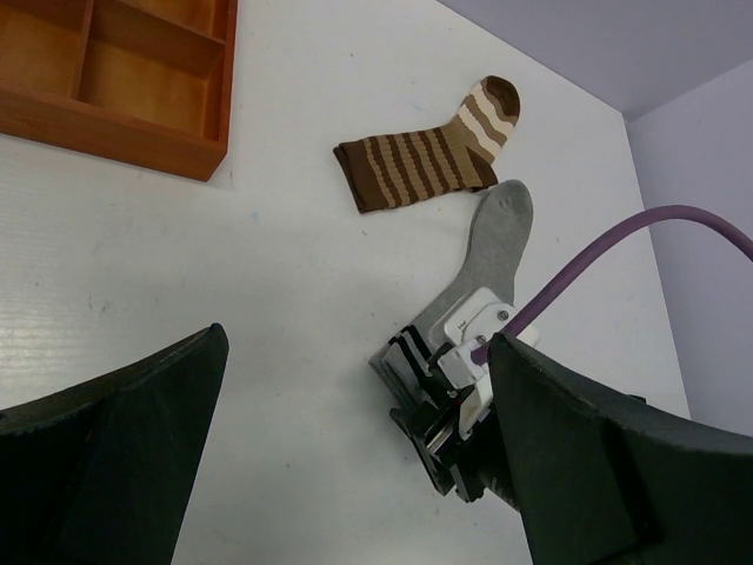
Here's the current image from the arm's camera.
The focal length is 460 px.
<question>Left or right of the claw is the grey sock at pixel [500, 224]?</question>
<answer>Right.</answer>
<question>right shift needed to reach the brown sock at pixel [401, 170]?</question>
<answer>Yes.</answer>
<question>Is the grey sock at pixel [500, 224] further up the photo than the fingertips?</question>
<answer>Yes.</answer>
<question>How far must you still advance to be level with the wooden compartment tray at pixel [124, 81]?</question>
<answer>About 23.6 cm.</answer>
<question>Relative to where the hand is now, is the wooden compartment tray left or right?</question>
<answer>Left.</answer>
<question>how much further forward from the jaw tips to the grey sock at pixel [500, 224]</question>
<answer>About 31.5 cm.</answer>
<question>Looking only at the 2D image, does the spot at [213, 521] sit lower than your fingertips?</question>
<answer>Yes.</answer>
